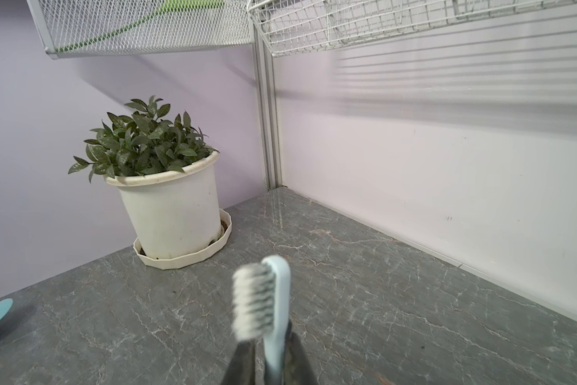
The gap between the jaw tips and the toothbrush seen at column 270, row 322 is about 0.032 m.
